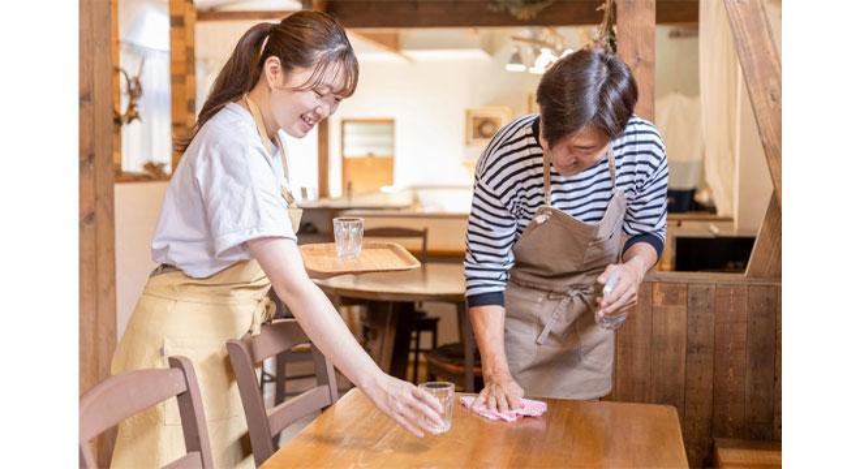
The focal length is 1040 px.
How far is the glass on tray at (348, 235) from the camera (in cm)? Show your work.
Edges: (348, 217), (348, 259)
True size: about 13.5 cm
Size in the image = 259 - 217 = 42 px
Distance from the camera = focal length * true size / size in the image = 1040 * 13.5 / 42 = 334.3 cm
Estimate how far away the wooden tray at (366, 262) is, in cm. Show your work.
Edges: (303, 261), (414, 256)
True size: about 34.2 cm
Size in the image = sqrt((414 - 303)^2 + (261 - 256)^2) = 111 px
Distance from the camera = focal length * true size / size in the image = 1040 * 34.2 / 111 = 320.4 cm
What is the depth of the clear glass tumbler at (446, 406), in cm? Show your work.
Edges: (427, 381), (447, 431)
True size: about 9.2 cm
Size in the image = sqrt((447 - 427)^2 + (431 - 381)^2) = 54 px
Distance from the camera = focal length * true size / size in the image = 1040 * 9.2 / 54 = 177.2 cm
